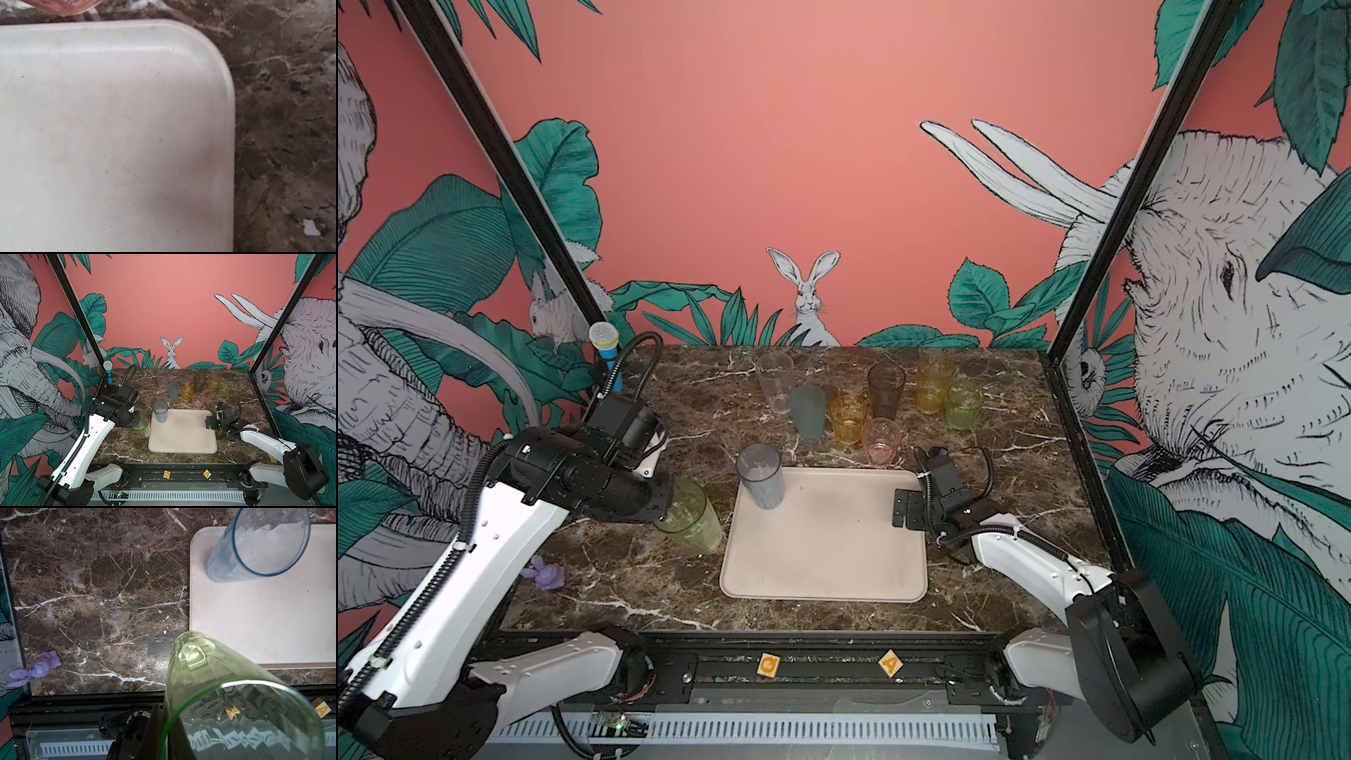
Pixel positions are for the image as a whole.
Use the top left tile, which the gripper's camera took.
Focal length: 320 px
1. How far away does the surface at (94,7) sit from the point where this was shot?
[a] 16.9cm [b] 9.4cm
[a] 16.9cm
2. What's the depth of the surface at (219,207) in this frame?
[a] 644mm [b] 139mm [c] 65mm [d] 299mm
[b] 139mm
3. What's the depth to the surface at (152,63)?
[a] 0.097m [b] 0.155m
[b] 0.155m
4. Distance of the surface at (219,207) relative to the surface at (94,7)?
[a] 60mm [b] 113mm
[b] 113mm
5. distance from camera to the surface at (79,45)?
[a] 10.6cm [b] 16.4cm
[b] 16.4cm
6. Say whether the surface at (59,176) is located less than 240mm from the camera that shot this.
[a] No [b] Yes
[b] Yes
